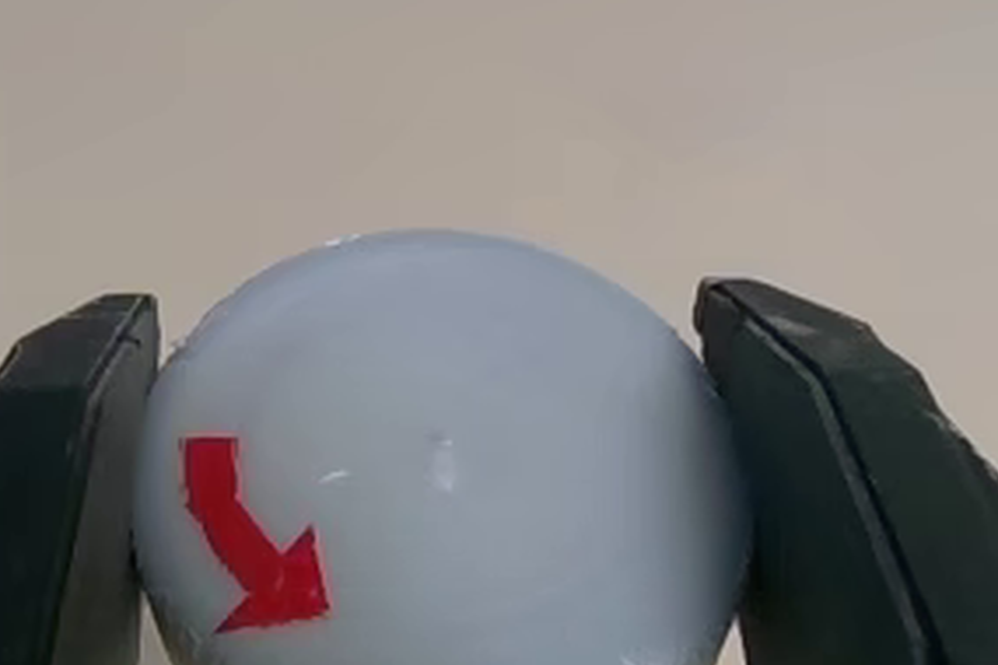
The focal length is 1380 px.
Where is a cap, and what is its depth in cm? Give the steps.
Pixel: (446, 523)
Edge pixels: (134, 521), (747, 521)
Apparent size = 747 - 134 = 613 px
True size ~ 4.8 cm
Depth = focal length * true size / apparent size = 1380 * 4.8 / 613 = 10.8 cm
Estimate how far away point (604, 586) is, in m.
0.102
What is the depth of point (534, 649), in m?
0.099
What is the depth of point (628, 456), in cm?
10.8
